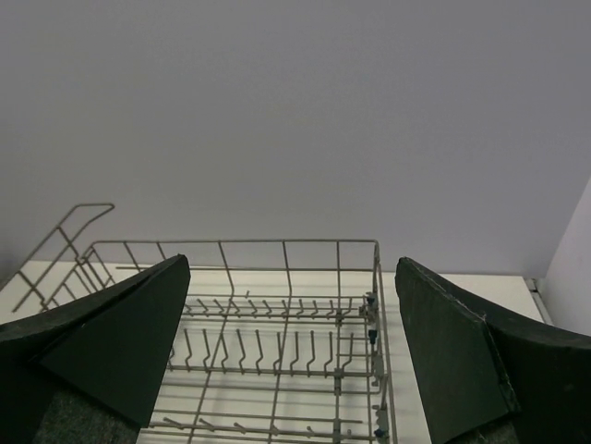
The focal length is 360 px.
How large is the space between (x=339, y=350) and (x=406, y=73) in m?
0.43

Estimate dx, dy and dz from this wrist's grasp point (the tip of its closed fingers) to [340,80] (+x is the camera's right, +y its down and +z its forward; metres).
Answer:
(0.057, -0.214, 0.356)

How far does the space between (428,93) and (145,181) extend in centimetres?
50.1

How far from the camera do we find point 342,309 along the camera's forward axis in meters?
0.64

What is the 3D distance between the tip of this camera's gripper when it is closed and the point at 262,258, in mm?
607

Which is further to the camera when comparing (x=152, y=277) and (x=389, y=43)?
(x=389, y=43)

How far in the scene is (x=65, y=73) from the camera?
0.55 m

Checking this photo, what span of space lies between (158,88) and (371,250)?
458 millimetres

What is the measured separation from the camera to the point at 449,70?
47.9cm

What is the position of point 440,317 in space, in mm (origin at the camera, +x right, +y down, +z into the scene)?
(38, 27, 100)

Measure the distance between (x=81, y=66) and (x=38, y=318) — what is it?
0.59 metres

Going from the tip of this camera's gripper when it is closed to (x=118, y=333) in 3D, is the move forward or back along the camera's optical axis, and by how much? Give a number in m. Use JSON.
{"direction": "back", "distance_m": 0.054}

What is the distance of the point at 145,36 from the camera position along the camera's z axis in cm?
50.2

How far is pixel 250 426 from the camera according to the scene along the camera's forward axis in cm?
51.2

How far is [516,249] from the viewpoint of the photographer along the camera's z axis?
655 millimetres

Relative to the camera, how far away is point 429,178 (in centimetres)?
58.6

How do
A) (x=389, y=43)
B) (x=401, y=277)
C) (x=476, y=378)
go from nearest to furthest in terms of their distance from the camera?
(x=476, y=378) < (x=401, y=277) < (x=389, y=43)

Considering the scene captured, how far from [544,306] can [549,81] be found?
0.41 metres

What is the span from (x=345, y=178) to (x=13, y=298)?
738 millimetres

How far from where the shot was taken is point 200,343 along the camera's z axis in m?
0.62

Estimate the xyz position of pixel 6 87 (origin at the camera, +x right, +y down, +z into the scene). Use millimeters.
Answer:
(-482, -215, 582)

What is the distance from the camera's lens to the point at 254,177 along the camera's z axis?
0.62 metres

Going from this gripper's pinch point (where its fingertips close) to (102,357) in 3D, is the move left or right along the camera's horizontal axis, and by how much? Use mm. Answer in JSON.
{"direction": "left", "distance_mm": 44}

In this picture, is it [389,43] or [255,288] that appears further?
[255,288]

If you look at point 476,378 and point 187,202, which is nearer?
point 476,378

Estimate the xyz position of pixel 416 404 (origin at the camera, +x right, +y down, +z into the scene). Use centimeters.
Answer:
(16.0, 26.1, 51.0)

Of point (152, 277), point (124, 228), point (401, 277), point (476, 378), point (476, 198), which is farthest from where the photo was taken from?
point (124, 228)
